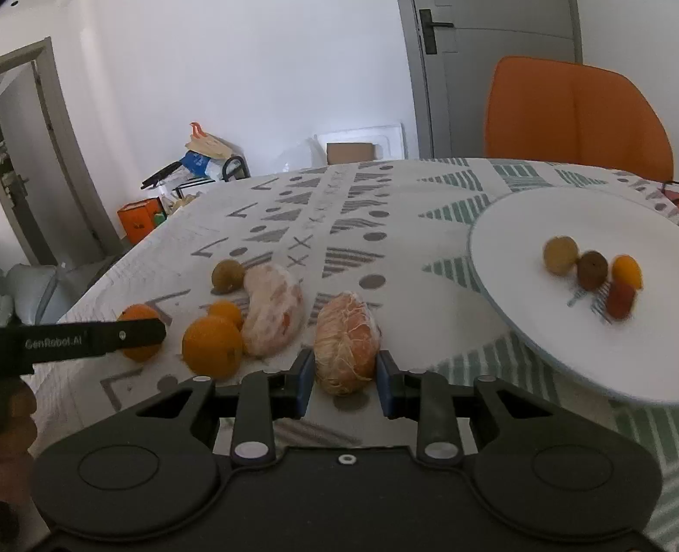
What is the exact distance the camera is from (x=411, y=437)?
5.22 inches

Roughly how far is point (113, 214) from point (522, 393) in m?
2.882

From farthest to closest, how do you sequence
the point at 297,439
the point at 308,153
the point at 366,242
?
the point at 308,153, the point at 366,242, the point at 297,439

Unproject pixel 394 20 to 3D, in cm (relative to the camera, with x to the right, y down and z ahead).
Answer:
(24.6, -117.9, 113.6)

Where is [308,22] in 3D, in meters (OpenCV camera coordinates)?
(-0.159, -1.244, 1.227)

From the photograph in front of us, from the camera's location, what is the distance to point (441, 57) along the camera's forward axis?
1185 millimetres

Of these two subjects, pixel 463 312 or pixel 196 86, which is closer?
pixel 463 312

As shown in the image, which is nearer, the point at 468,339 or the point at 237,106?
the point at 468,339

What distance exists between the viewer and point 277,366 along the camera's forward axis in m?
0.184

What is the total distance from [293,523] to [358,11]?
169.5 cm

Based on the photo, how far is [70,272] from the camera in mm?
2198

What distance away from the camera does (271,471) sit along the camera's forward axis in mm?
51

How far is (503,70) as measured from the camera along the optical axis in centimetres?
48.8

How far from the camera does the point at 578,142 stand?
19.98 inches

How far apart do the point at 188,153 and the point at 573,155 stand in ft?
6.035

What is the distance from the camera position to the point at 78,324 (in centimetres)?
12.8

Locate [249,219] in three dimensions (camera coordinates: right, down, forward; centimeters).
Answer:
(-10.2, -6.4, 35.4)

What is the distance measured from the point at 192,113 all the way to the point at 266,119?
0.526 meters

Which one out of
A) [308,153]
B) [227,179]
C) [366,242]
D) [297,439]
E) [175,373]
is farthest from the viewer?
[227,179]

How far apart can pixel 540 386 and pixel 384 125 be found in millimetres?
1561

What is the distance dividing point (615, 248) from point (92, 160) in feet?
9.474

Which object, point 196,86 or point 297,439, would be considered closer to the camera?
point 297,439

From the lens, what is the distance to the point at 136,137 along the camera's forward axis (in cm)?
183.6
